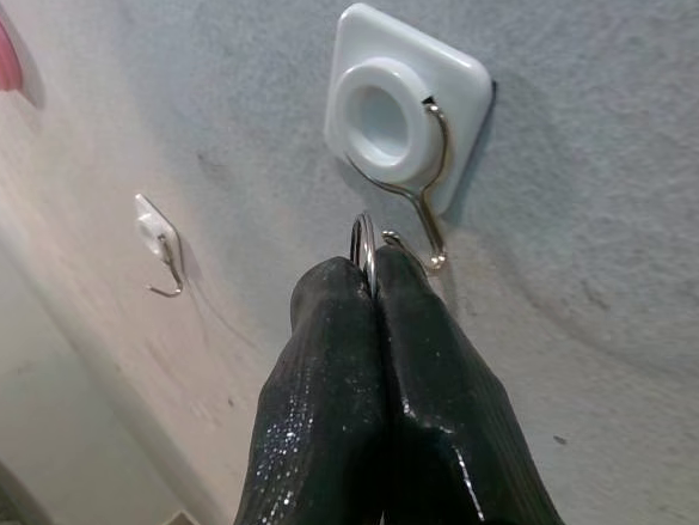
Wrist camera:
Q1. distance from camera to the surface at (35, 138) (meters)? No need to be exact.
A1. 0.42 meters from the camera.

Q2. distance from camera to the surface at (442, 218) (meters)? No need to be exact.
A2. 0.13 meters from the camera.

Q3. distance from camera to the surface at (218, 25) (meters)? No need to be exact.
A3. 0.16 meters from the camera.

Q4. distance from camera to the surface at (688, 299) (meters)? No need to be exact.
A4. 0.10 meters from the camera.

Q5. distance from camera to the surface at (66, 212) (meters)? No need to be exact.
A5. 0.48 meters from the camera.

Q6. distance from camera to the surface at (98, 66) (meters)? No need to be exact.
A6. 0.25 meters from the camera.

